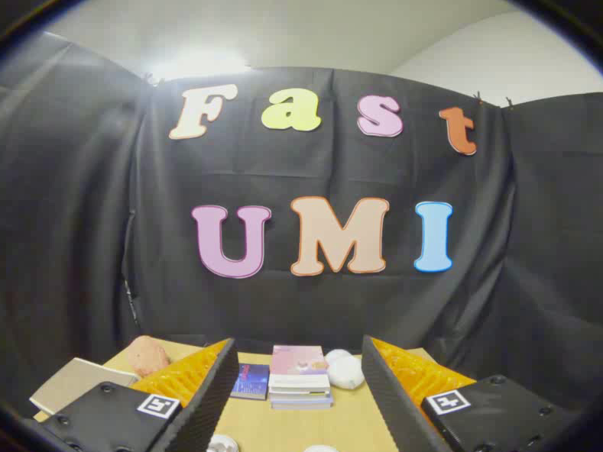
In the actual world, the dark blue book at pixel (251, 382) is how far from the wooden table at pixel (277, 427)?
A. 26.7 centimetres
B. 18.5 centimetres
B
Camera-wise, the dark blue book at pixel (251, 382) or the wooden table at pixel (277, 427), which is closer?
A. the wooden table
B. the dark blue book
A
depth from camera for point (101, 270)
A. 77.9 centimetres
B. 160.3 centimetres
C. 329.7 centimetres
A
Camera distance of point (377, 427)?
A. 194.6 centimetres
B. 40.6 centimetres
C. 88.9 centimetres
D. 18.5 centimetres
B
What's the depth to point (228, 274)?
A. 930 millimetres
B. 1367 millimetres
A
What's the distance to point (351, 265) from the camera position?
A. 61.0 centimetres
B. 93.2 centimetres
B
